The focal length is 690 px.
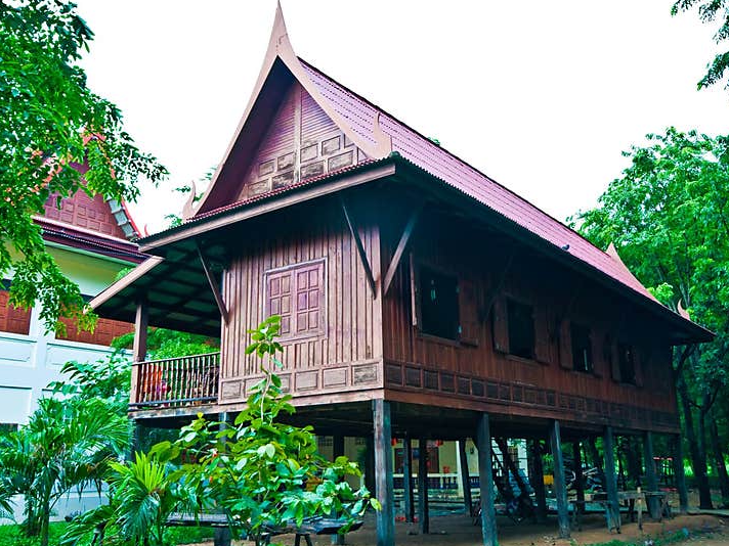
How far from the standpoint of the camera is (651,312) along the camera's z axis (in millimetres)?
16727

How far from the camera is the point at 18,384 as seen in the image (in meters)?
16.4

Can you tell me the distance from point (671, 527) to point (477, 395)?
788 cm

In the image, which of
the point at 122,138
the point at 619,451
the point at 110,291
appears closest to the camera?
the point at 122,138

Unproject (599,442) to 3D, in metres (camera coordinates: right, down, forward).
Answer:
(13.01, 9.37, 37.77)

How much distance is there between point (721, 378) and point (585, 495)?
6100mm

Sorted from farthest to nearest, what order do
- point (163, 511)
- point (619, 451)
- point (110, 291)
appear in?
point (619, 451), point (110, 291), point (163, 511)

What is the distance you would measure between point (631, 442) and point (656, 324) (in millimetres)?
12773

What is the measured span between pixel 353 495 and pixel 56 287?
4784 millimetres

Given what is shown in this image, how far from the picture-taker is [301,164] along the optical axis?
1132 cm

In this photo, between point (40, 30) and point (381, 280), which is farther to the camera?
point (381, 280)

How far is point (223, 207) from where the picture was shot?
12.2 metres

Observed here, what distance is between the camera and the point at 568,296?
1446cm

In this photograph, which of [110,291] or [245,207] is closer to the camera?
[245,207]

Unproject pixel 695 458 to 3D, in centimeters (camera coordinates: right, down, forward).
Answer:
(1057, 593, 2168)

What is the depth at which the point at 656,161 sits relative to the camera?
84.2 ft

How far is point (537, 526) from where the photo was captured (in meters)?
15.8

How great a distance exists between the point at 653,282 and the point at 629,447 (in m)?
6.41

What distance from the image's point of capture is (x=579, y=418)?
13.9 meters

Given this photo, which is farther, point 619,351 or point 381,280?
point 619,351

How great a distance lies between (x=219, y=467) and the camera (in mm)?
4789

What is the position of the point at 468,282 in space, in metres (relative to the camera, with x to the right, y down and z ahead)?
(1.72, 0.16, 11.45)

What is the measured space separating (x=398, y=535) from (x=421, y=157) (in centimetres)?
790
